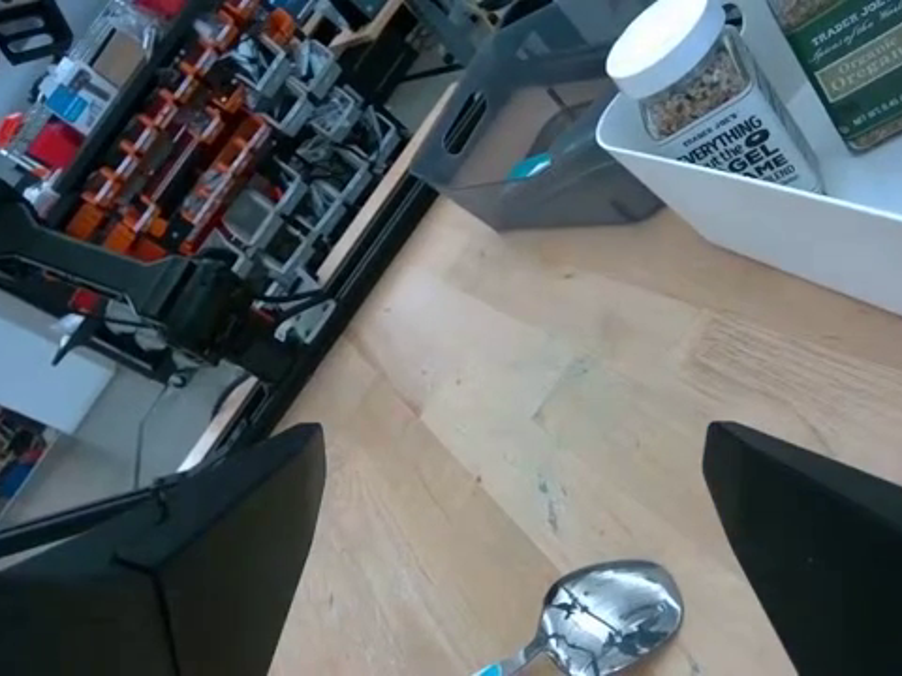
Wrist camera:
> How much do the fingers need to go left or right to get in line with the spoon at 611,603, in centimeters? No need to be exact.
5 centimeters right
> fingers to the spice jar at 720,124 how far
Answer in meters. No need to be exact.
Approximately 0.19 meters
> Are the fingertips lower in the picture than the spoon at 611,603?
No
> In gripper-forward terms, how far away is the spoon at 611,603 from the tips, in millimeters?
Approximately 93 millimeters
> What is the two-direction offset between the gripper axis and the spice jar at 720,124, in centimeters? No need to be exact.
9 centimeters right; 5 centimeters up
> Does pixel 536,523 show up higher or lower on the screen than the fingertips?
Lower
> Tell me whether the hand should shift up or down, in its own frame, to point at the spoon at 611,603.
Down
